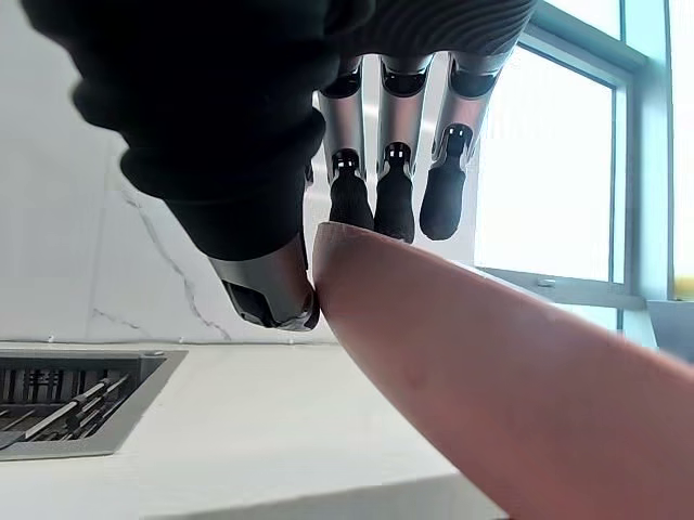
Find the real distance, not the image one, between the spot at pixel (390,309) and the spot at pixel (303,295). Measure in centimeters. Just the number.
2.3
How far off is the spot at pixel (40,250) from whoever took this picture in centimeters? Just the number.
52.5
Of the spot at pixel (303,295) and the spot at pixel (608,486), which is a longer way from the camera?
spot at pixel (303,295)
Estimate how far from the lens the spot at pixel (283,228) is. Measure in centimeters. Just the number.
6.0
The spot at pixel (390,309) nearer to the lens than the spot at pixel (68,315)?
yes
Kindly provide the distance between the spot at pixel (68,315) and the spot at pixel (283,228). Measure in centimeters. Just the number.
65.6
